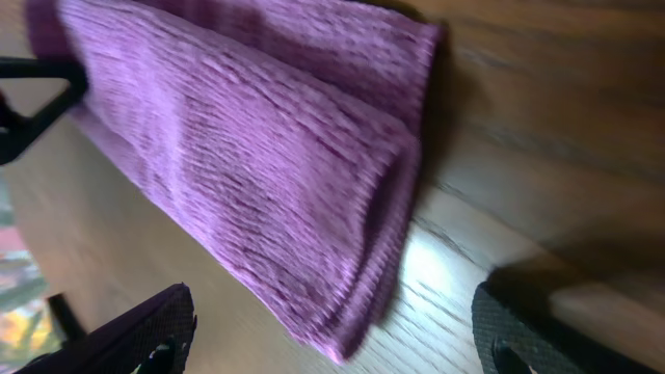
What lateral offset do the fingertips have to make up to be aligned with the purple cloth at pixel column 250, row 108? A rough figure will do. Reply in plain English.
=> Seen from the wrist camera, the purple cloth is offset from the fingertips by 27 millimetres left.
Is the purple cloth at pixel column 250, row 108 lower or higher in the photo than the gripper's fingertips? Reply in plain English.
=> The purple cloth at pixel column 250, row 108 is higher in the photo.
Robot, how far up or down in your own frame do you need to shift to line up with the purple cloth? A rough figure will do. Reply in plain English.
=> To bring the jaws onto the purple cloth vertically in the wrist view, the gripper should travel 47 millimetres up.
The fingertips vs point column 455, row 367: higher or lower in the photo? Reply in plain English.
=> In the photo, the fingertips appear higher than point column 455, row 367.
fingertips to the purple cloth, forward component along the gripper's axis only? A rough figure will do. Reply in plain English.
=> Depth-wise, along the approach, the purple cloth lies in front of the fingers by 43 millimetres.
